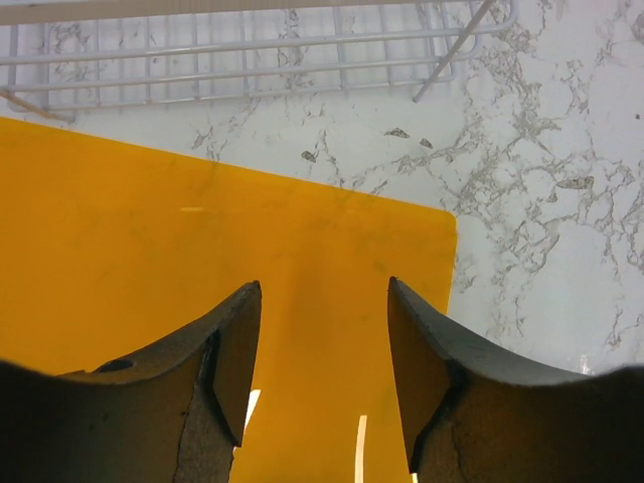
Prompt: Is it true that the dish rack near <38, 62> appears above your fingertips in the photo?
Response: yes

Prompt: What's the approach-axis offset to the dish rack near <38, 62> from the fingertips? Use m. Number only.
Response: 0.16

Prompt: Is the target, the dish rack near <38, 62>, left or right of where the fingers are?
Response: left

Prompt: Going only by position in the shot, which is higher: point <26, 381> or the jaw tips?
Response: the jaw tips

